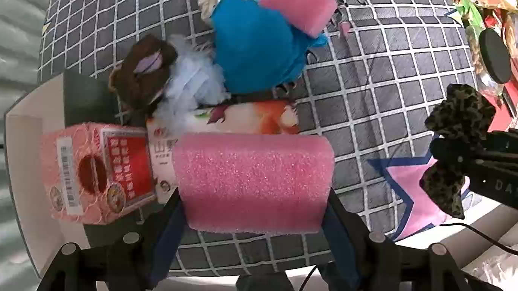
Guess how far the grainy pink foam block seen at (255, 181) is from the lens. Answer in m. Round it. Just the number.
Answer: 0.09
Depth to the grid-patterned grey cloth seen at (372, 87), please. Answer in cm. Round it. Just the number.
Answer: 24
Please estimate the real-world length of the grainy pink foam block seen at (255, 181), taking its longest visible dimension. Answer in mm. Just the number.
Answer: 67
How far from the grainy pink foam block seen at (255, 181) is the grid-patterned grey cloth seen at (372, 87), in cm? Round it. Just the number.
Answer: 22
